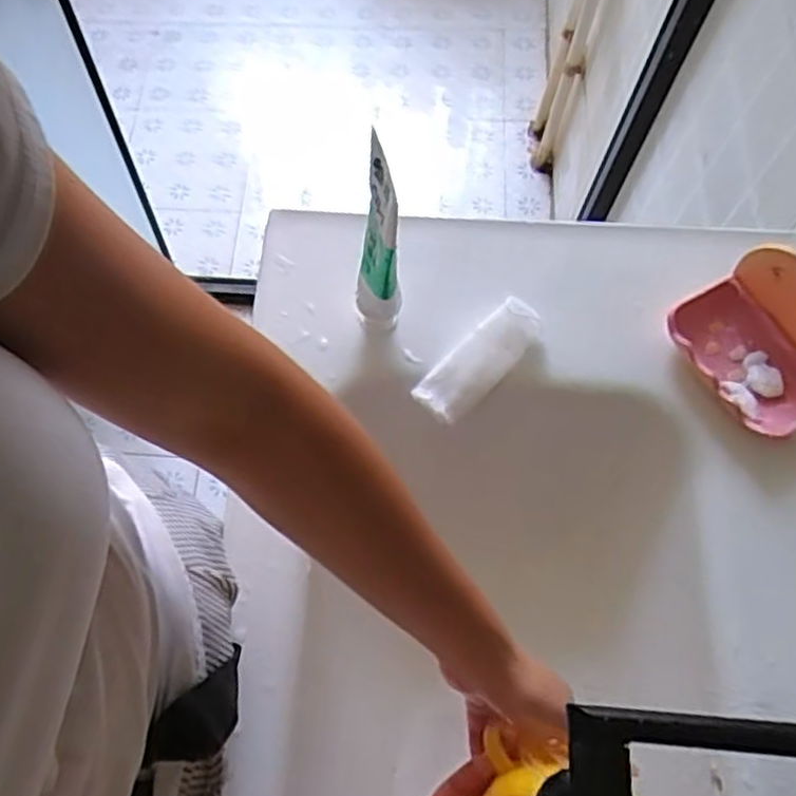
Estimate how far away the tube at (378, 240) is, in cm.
53.7
